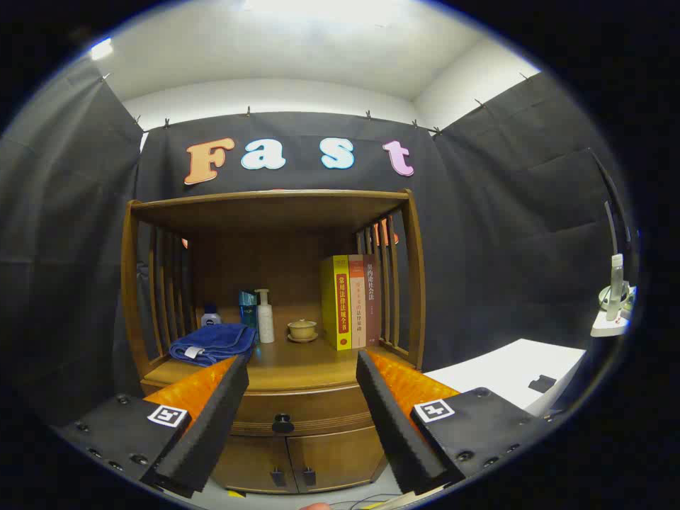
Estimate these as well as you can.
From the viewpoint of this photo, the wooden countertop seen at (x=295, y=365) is 48.4 centimetres away.
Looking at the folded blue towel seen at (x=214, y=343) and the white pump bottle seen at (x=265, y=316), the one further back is the white pump bottle.
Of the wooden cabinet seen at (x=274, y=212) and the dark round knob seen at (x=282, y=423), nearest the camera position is the dark round knob.
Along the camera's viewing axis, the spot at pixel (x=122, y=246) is 31.1 centimetres out.
